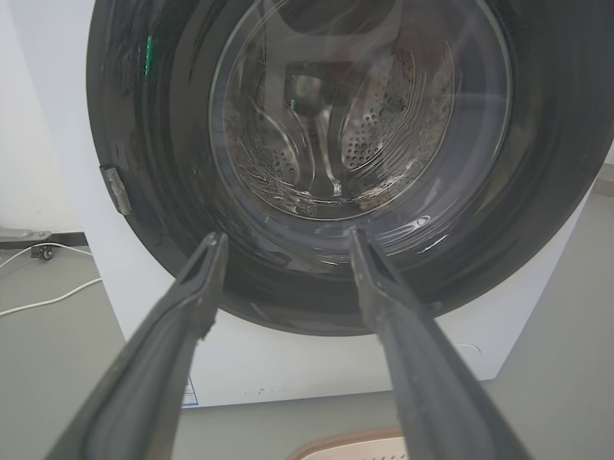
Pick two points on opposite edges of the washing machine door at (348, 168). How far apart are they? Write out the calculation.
Real size ~ 49.2 cm
Opposite edges: (100, 168), (600, 168)
Size in the image = 600 - 100 = 500 px
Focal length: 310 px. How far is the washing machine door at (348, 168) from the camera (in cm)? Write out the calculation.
Depth = focal length * real size / size in the image = 310 * 49.2 / 500 = 30.5 cm
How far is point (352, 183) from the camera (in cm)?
40.9
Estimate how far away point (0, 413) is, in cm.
54.5
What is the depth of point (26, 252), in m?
0.979
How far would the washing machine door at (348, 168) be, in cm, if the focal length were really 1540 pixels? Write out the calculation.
Depth = focal length * real size / size in the image = 1540 * 49.2 / 500 = 151.5 cm
